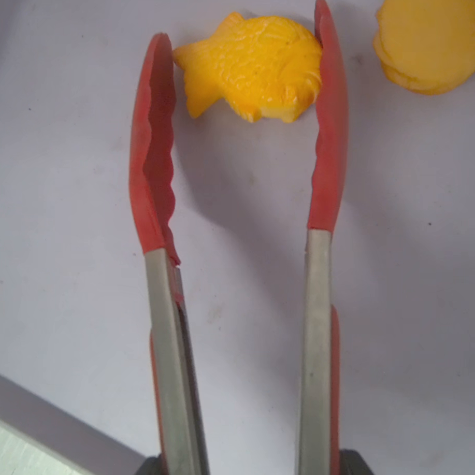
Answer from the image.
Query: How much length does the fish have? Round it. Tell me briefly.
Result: Based on the photo, the length of the fish is estimated at 5 cm.
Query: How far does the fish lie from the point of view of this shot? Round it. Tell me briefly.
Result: The camera is separated from the fish by 13 cm.
